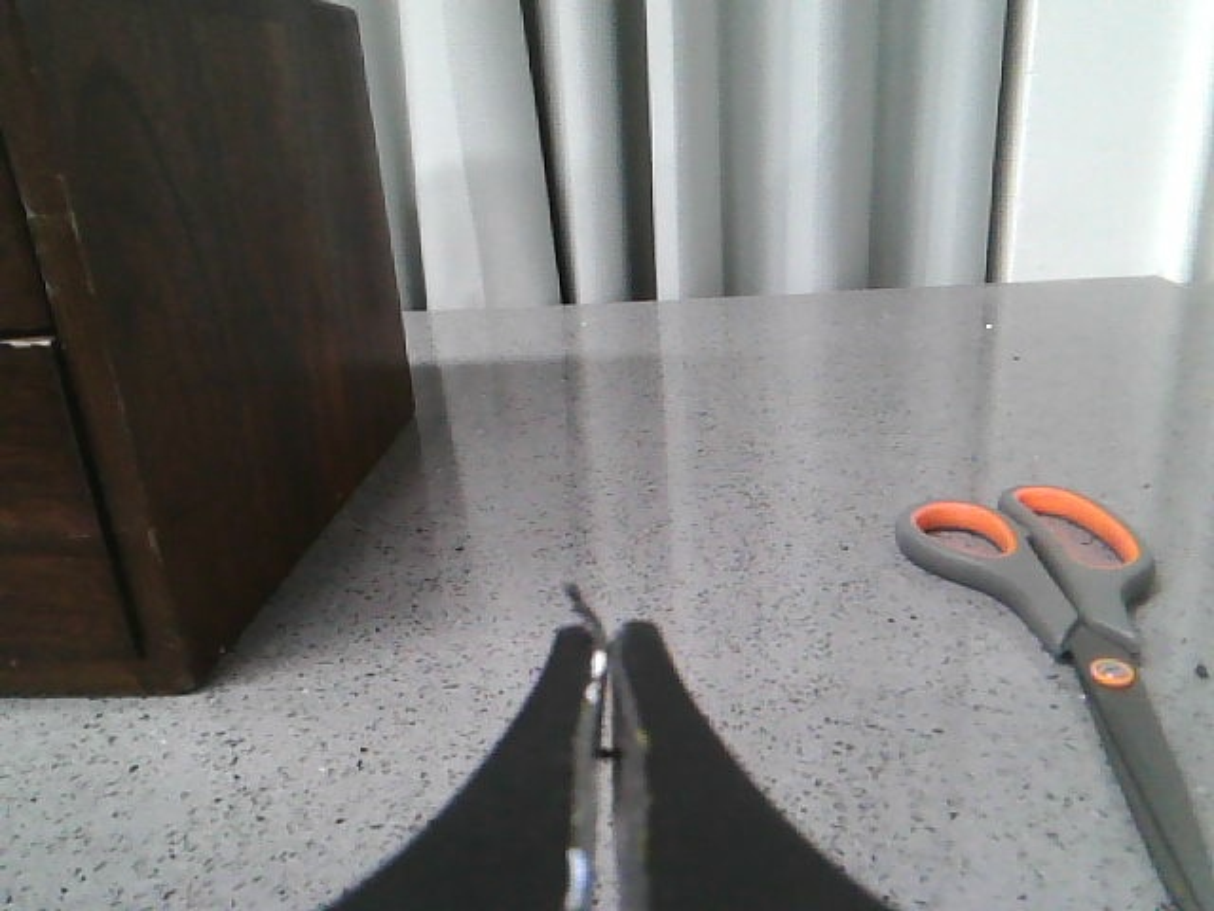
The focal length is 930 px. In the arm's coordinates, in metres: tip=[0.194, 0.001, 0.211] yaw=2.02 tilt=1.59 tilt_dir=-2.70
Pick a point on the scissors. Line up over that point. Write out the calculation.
Scissors: pixel (1072, 598)
Spot straight below the gripper: below the image
Offset right in the image: about 0.133 m
Offset up in the image: about 0.154 m
Image right, in the arm's axes = (cos(yaw), sin(yaw)) = (cos(2.02), sin(2.02)) = (-0.434, 0.901)
Image up, in the arm's axes = (-sin(yaw), cos(yaw)) = (-0.901, -0.434)
Move = offset right * image right + offset up * image up = 0.133 * (-0.434, 0.901) + 0.154 * (-0.901, -0.434) = (-0.196, 0.053) m
New position = tip + move = (0.194, 0.001) + (-0.196, 0.053) = (-0.002, 0.054) m
Distance to move = sqrt((-0.196)^2 + 0.053^2) = 0.203 m
Lined up to begin with (within 0.02 m)? 0.203 >= 0.02, so no
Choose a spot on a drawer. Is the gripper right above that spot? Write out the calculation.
Drawer: pixel (61, 602)
Spot straight below the gripper: below the image
Offset right in the image: about -0.167 m
Offset up in the image: about 0.145 m
Image right, in the arm's axes = (cos(yaw), sin(yaw)) = (cos(2.02), sin(2.02)) = (-0.434, 0.901)
Image up, in the arm's axes = (-sin(yaw), cos(yaw)) = (-0.901, -0.434)
Move = offset right * image right + offset up * image up = -0.167 * (-0.434, 0.901) + 0.145 * (-0.901, -0.434) = (-0.058, -0.213) m
New position = tip + move = (0.194, 0.001) + (-0.058, -0.213) = (0.136, -0.212) m
Distance to move = sqrt((-0.058)^2 + (-0.213)^2) = 0.221 m
Lined up (within 0.02 m)? 0.221 >= 0.02, so no
